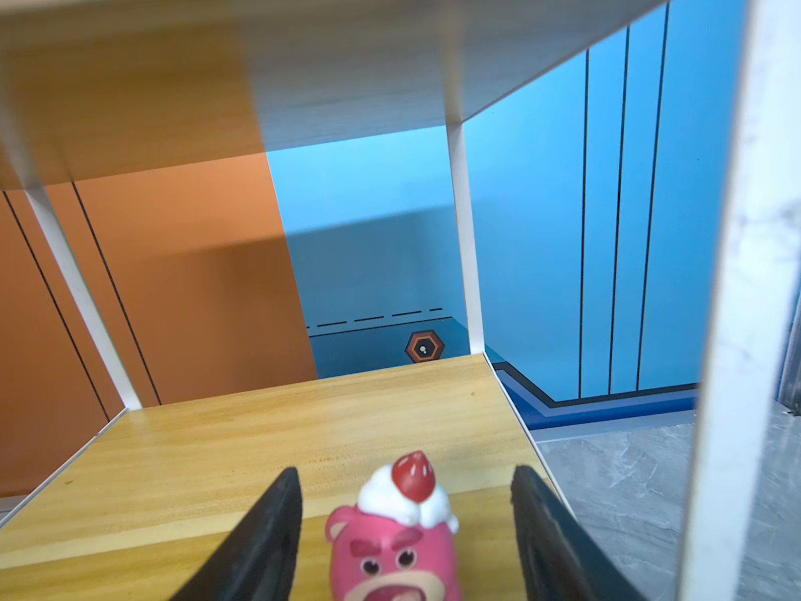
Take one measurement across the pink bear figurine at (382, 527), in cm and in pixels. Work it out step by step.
Real size ≈ 3.8 cm
Edges: (326, 529), (458, 525)
Size in the image = √((458 - 326)² + (529 - 525)²) = 132 px
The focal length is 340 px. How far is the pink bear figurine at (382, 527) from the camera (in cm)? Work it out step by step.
Distance = focal length · real size / size in the image = 340 · 3.8 / 132 = 9.8 cm
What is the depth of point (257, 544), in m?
0.067
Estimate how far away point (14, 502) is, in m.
0.431
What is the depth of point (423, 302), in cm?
39.3
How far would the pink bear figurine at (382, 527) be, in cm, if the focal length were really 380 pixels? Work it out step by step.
Distance = focal length · real size / size in the image = 380 · 3.8 / 132 = 10.9 cm
